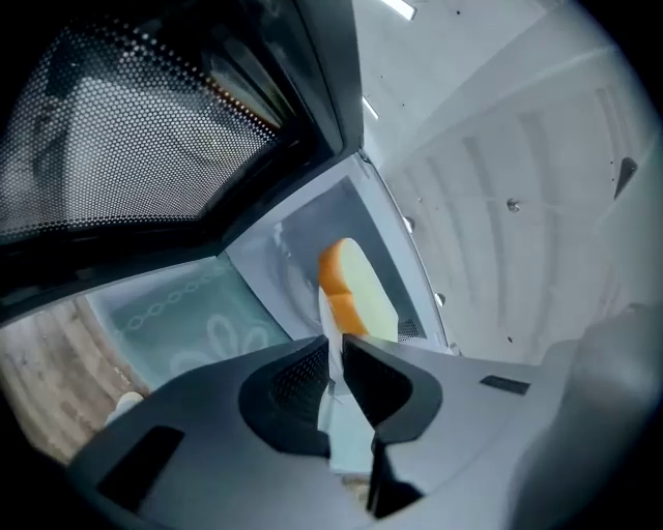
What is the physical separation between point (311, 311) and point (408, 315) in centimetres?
15.4

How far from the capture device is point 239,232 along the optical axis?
18.1 cm

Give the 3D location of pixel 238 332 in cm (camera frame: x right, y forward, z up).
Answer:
(-13.3, 19.0, -10.0)

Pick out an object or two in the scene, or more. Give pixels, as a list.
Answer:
- food (356, 286)

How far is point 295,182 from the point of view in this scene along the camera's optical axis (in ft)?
0.479

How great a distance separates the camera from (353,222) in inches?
7.34

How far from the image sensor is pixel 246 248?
212 millimetres

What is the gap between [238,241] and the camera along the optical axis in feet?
0.667

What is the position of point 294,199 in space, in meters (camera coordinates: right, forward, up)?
(-0.046, 0.178, 0.076)

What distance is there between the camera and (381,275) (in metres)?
0.204

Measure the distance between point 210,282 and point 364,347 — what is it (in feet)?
0.709

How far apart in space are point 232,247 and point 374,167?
0.219 metres

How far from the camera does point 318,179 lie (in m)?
0.167

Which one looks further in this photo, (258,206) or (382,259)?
(382,259)

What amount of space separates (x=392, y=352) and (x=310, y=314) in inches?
7.78

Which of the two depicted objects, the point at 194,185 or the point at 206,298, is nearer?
the point at 194,185

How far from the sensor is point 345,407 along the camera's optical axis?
0.280 metres

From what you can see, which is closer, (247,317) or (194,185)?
(194,185)
